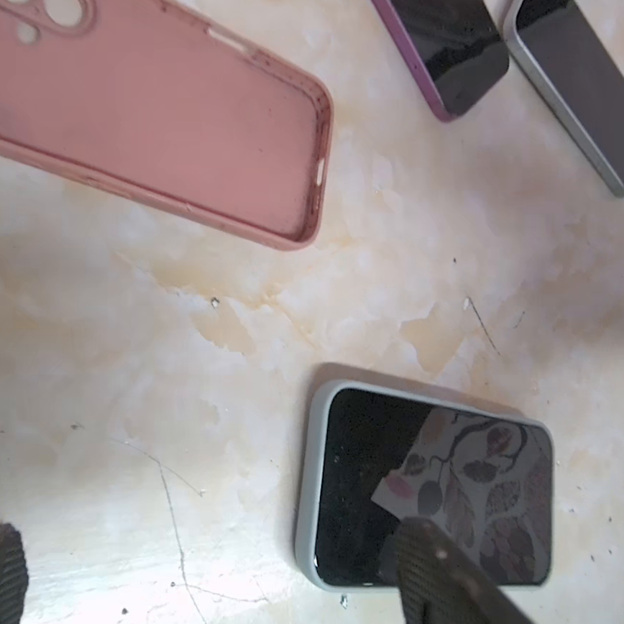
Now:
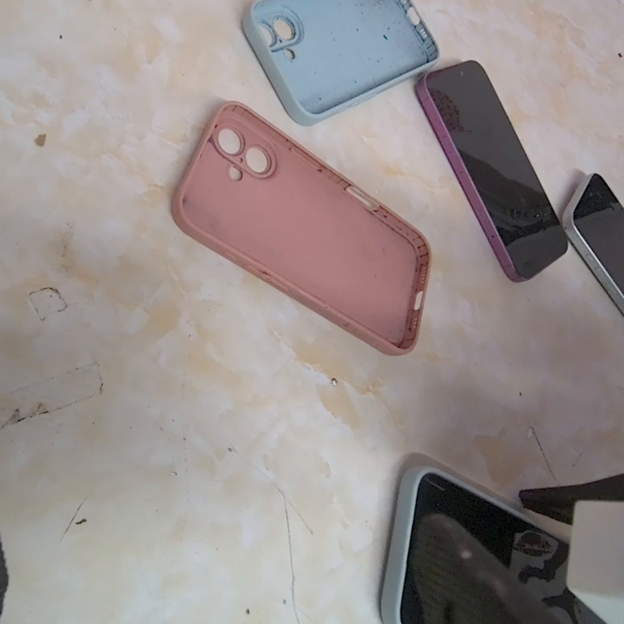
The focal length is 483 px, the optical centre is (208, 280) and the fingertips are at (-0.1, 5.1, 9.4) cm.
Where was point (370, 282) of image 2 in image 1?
[253, 160]
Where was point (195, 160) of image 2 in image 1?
out of view
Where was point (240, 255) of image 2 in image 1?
[49, 159]
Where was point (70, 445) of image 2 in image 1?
out of view
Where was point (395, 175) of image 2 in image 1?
[281, 0]
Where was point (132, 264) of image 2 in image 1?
out of view
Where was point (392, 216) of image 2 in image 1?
[276, 61]
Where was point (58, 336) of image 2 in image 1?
out of view
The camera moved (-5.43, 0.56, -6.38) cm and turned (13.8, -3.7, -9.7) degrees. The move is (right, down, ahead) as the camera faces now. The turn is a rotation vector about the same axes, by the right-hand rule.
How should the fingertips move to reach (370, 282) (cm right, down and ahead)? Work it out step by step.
Match in image 1: (253, 160)
Lens distortion: small
Without the rotation = (253, 160) rotated by (-13.8, 3.7, 9.7) degrees = (293, 289)
Disparity in x = 293 − 370 = -77 px
Pixels from centre = 293 − 208 = 85 px
Depth = (focal length × move right − pixels from centre × move ahead) / disparity = (483 × (-5.43) − 85 × (-6.38)) / (-77) = (-2622.69 − (-542.3)) / (-77) = -2080.39 / (-77) = 27.0 cm
Right of the camera = (x − centre x) × depth / focal length = (370 − 208) × 27.0 / 483 = 9.1 cm
Down from the camera = (y − centre y) × depth / focal length = (282 − 280) × 27.0 / 483 = 0.1 cm
Offset = (right, down, depth) − fingertips = (9.1, 0.1, 27.0) − (-0.1, 5.1, 9.4) = (9.2, -5.0, 17.6) cm
Is that point where the fingertips would close? no
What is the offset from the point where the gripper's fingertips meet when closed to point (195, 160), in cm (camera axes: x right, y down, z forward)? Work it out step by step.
Match in image 1: out of view, so can't triangulate
Depth by eye ≈ 23.8 cm
Right of the camera ≈ -0.7 cm
Down from the camera ≈ -5.5 cm
Offset = (right, down, depth) − fingertips = (-0.7, -5.5, 23.8) − (-0.1, 5.1, 9.4) = (-0.6, -10.6, 14.4) cm
Is that point where the fingertips would close? no
